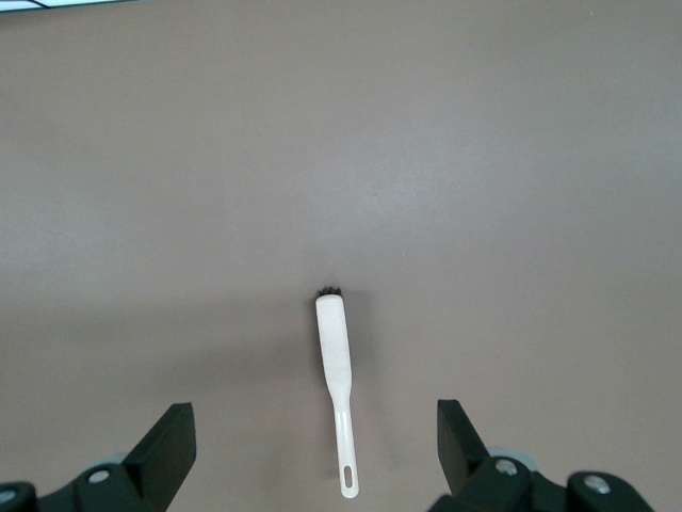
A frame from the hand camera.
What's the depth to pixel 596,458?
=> 25.3 inches.
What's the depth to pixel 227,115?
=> 23.6 inches.
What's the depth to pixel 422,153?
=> 23.9 inches.
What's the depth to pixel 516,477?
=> 3.9 inches.
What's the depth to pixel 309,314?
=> 24.5 inches.
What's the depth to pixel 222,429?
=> 25.0 inches.
